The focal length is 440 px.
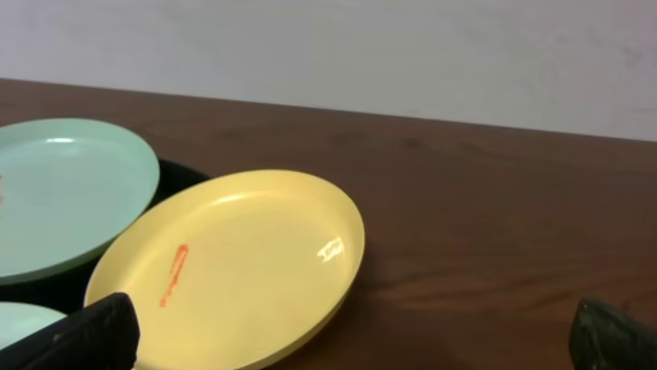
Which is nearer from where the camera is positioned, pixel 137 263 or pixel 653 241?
pixel 137 263

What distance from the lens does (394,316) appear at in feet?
1.027

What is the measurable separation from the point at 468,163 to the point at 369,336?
0.925 feet

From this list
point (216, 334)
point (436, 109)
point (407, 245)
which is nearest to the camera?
point (216, 334)

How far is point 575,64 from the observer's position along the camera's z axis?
1.788ft

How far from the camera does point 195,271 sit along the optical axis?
32.5 cm

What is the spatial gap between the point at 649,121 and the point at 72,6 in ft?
2.530

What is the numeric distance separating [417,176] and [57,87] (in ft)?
1.614

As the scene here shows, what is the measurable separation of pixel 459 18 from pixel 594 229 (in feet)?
0.943

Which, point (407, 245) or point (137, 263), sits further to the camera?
point (407, 245)

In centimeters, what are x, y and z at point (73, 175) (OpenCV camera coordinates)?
(-22.0, -0.8, 38.9)

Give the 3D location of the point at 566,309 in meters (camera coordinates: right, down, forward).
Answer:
(0.182, 0.095, 0.327)

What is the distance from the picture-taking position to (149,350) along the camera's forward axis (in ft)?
0.892

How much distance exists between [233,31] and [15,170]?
0.941 feet

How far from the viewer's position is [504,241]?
0.391 meters

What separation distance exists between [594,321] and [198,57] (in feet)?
1.865

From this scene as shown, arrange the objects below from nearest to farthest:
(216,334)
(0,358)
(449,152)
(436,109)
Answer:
(0,358) < (216,334) < (449,152) < (436,109)

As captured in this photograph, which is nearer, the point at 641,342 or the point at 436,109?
the point at 641,342

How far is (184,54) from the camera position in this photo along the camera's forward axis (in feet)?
1.875

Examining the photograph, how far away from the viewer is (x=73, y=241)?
1.109 feet

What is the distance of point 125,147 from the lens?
0.402 meters

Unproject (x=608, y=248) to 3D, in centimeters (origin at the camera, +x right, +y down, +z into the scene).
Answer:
(25.8, 5.9, 39.2)

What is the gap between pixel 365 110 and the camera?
59.9cm
